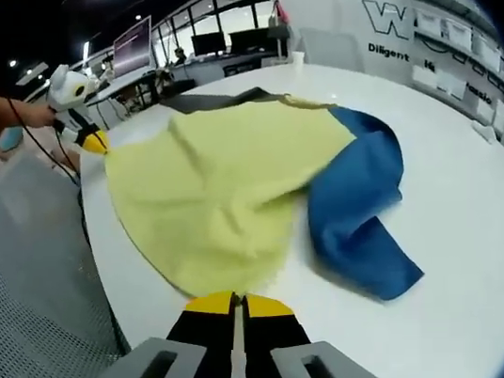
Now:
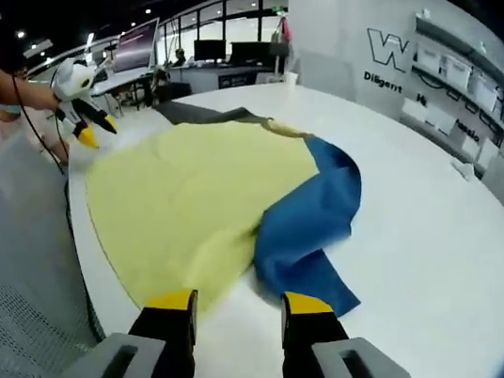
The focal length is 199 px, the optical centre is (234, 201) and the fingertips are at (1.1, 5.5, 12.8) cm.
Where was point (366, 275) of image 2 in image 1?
[423, 240]
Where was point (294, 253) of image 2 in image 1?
[351, 222]
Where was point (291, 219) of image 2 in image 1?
[340, 187]
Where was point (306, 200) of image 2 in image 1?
[350, 167]
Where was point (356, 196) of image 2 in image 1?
[398, 158]
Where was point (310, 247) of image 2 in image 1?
[365, 215]
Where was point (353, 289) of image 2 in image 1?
[414, 258]
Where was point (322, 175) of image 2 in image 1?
[359, 140]
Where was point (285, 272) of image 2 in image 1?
[344, 244]
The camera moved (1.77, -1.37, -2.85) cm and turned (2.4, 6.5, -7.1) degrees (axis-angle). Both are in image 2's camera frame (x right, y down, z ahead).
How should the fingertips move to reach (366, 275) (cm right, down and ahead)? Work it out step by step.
Match in image 1: (423, 240)
Lens distortion: too large to triangulate
Depth by eye ≈ 16.6 cm
Right of the camera ≈ 13.8 cm
Down from the camera ≈ 7.7 cm
From the fingertips = (right, down, depth) - fingertips = (13.8, 7.7, 16.6) - (1.1, 5.5, 12.8) = (12.7, 2.2, 3.8) cm
Between the fingers? no
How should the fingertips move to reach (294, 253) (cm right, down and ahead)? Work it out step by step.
Match in image 1: (351, 222)
Lens distortion: too large to triangulate
Depth by eye ≈ 16.8 cm
Right of the camera ≈ 5.4 cm
Down from the camera ≈ 4.6 cm
From the fingertips = (right, down, depth) - fingertips = (5.4, 4.6, 16.8) - (1.1, 5.5, 12.8) = (4.3, -0.9, 4.0) cm
Between the fingers? no
